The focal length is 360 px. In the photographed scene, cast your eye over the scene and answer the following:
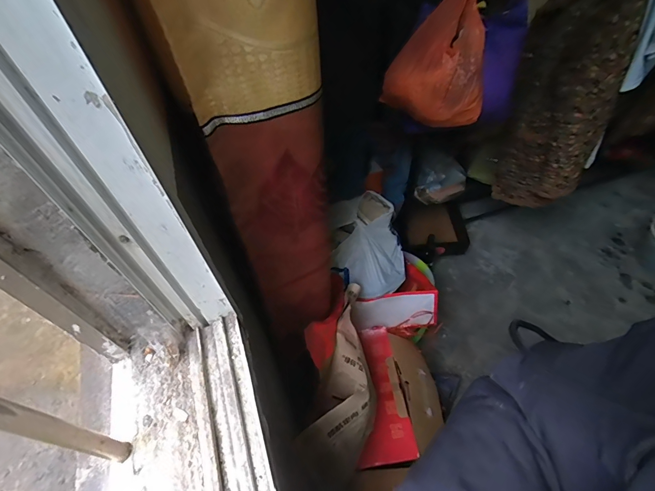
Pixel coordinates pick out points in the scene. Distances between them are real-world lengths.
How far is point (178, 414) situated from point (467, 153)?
1.237 m

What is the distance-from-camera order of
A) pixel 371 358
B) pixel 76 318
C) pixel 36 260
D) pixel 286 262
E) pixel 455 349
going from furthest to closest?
1. pixel 455 349
2. pixel 371 358
3. pixel 286 262
4. pixel 76 318
5. pixel 36 260

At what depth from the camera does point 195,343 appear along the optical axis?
1.452 feet

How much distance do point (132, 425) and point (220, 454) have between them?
0.348 feet

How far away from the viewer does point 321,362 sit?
2.385 ft

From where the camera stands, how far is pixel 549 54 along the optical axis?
2.967 feet

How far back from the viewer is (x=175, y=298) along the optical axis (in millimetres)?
397

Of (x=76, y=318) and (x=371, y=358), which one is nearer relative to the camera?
(x=76, y=318)

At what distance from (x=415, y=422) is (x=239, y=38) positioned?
0.926m

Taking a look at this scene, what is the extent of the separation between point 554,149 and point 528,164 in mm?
125

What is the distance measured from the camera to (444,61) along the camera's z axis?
70.7 cm

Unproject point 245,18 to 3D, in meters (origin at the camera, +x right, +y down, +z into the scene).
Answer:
(-0.071, -0.197, 0.313)

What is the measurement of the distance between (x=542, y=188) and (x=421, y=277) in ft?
1.462

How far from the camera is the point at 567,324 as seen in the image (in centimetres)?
153.0

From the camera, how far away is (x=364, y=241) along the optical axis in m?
1.086

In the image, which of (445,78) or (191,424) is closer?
(191,424)

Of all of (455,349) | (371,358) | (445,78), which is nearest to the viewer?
(445,78)

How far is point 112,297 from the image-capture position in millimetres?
381

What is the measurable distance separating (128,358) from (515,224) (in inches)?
70.93

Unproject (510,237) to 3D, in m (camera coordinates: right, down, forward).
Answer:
(0.893, -0.041, 1.766)

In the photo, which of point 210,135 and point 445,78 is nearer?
point 210,135

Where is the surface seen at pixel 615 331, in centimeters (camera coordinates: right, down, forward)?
(118.1, 35.4, 148.1)

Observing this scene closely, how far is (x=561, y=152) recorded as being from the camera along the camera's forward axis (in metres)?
0.992
